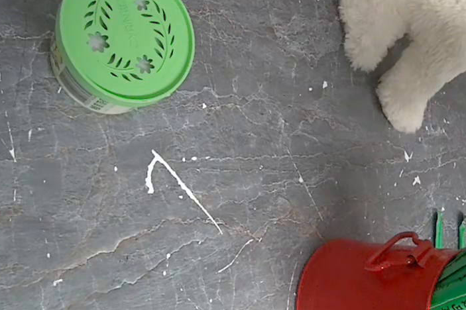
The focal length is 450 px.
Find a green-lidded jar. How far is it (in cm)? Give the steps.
Pixel: (124, 28)
Endpoints: (56, 28), (193, 51)
Span in pixels = √((193 - 56)² + (51 - 28)²) = 139 px
True span ≈ 6.7 cm
Depth = focal length · true span / span in pixels = 450 · 6.7 / 139 = 21.7 cm
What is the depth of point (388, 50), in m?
0.37
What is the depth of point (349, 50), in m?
0.37
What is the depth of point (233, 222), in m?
0.30
